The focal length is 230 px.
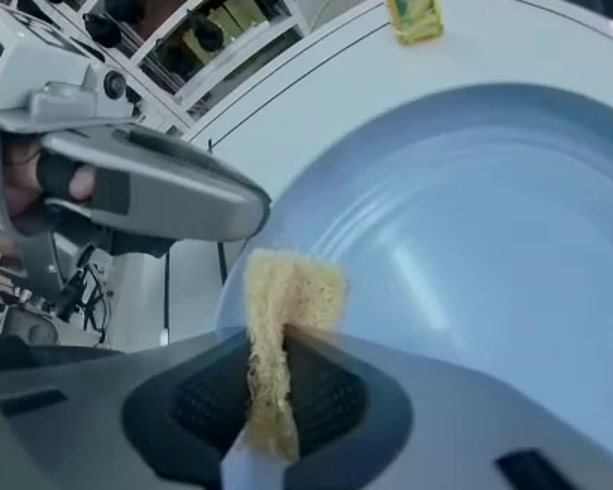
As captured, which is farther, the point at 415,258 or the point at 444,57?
the point at 444,57

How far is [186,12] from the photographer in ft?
2.389

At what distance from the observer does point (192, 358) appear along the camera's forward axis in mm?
64

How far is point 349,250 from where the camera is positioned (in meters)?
0.123

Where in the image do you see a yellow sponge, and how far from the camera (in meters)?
[285,292], 0.105 meters

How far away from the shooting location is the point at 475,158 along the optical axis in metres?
0.102

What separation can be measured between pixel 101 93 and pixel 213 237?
10.8 cm

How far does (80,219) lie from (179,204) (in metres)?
0.089

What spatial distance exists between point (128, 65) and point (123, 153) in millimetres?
1551

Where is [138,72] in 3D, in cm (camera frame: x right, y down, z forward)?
(-97.0, -100.7, 86.8)

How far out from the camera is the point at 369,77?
17.8cm

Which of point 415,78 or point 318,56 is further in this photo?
point 318,56

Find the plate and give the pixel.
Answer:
[513, 270]

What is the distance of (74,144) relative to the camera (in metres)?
0.054

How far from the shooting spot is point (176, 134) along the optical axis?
51.68 inches

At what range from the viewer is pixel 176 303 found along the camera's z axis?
17.8 centimetres

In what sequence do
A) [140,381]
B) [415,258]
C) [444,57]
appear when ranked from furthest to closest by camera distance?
1. [444,57]
2. [415,258]
3. [140,381]

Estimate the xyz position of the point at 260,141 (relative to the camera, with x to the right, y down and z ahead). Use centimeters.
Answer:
(-4.7, -10.7, 21.4)

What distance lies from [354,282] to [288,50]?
377 millimetres
